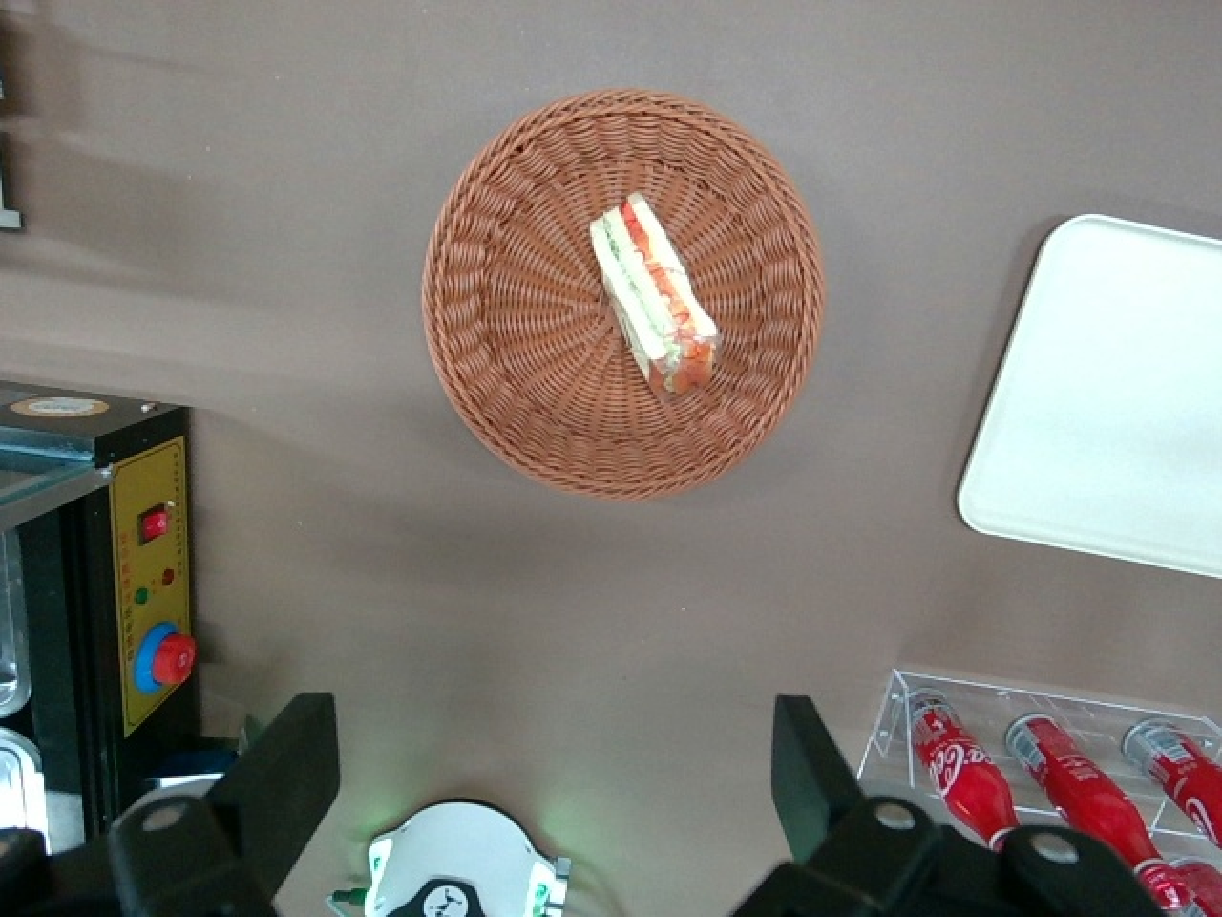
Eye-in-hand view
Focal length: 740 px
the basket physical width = 294 mm
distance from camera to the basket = 601 mm
